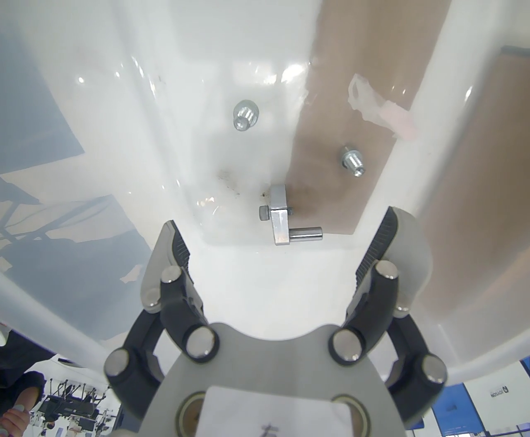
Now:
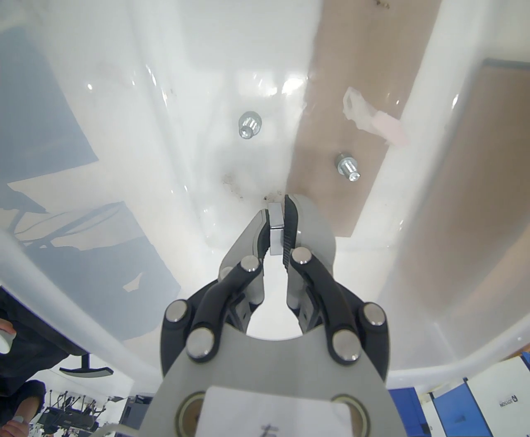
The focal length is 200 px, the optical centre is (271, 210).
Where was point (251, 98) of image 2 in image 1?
[247, 85]
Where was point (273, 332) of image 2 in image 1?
[271, 327]
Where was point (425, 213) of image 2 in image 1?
[431, 211]
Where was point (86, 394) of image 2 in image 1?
[86, 382]
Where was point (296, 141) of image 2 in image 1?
[297, 133]
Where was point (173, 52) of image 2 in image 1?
[160, 35]
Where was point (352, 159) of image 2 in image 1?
[358, 153]
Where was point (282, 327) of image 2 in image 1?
[281, 322]
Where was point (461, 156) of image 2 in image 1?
[473, 151]
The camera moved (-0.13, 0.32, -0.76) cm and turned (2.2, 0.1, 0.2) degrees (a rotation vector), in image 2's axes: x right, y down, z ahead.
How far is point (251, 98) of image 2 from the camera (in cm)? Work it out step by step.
Same point in image 1: (247, 85)
Lens distortion: small
Corrected for the turn = (247, 85) rotated by (-2.2, -0.1, -0.2) degrees = (247, 95)
Shift in x = 247 - 251 = -4 px, too small to triangulate
Estimated depth: about 10.6 cm
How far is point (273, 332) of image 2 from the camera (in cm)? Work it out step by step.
Same point in image 1: (271, 327)
Lens distortion: small
Corrected for the turn = (271, 327) rotated by (-2.2, -0.1, -0.2) degrees = (271, 338)
Shift in y = 338 - 332 = 6 px, too small to triangulate
Estimated depth: about 29.3 cm
